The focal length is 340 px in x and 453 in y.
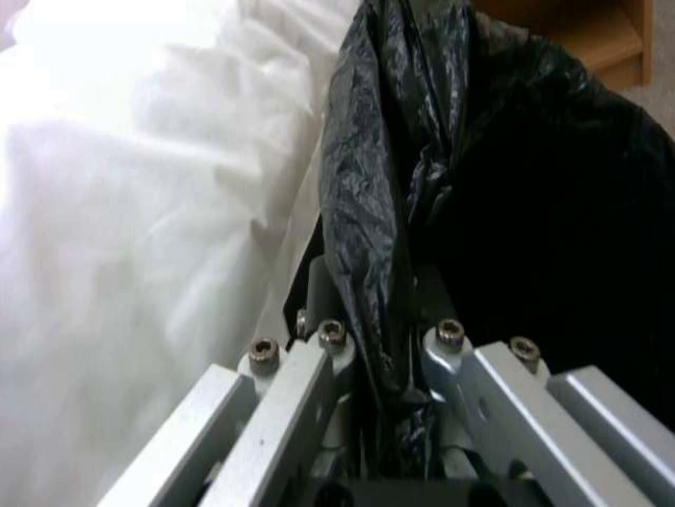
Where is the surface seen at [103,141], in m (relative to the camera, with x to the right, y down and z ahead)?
(-0.134, -0.048, 0.197)

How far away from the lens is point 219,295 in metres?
0.223

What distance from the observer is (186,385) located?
0.198m

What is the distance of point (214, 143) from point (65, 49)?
9.6 cm

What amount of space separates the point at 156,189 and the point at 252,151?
0.083 metres

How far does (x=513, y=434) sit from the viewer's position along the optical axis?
72mm

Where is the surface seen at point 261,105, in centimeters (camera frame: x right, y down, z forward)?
(-6.5, -9.6, 30.2)

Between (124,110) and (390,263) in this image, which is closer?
(390,263)

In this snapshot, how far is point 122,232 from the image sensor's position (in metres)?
0.189

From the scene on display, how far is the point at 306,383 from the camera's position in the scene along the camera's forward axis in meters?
0.079

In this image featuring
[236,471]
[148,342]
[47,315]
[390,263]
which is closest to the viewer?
[236,471]

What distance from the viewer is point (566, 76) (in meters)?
0.164

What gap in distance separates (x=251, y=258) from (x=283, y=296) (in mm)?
49

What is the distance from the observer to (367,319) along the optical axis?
10.1cm

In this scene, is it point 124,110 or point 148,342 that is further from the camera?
point 124,110

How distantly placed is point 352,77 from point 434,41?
0.102 feet

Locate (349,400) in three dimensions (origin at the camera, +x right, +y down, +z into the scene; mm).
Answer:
(4, 31, 95)

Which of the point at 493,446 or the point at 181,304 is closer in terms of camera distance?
the point at 493,446

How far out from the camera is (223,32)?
30.0 centimetres

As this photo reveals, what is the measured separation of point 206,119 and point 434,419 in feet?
0.744

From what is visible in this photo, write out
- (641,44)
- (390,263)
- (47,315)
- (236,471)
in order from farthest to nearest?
(641,44)
(47,315)
(390,263)
(236,471)

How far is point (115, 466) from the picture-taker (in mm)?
166

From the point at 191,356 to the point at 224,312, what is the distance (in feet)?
0.099
